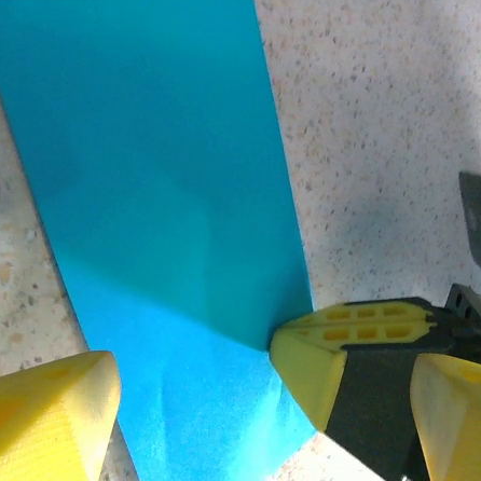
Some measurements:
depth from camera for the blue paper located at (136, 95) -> 14.5 centimeters
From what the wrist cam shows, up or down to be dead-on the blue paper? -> up
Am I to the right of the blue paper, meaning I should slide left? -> yes
